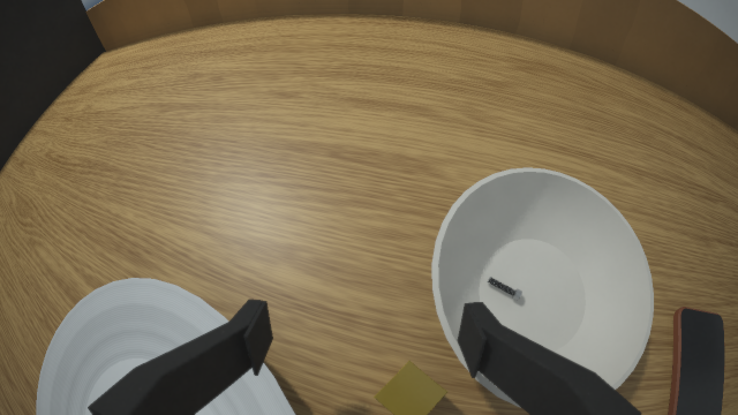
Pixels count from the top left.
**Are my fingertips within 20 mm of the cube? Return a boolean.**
false

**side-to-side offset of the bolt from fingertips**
right by 76 mm

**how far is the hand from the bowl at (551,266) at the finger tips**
123 mm

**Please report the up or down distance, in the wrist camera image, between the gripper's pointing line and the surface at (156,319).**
down by 32 mm

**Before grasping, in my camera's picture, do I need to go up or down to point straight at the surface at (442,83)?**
up

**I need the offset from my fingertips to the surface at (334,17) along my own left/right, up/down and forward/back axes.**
left by 47 mm, up by 241 mm, forward by 343 mm

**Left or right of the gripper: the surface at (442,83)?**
right

